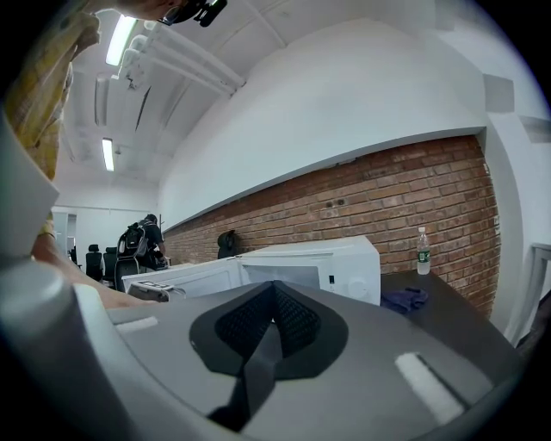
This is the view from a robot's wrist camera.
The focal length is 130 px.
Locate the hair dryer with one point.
no hair dryer visible
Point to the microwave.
(310,263)
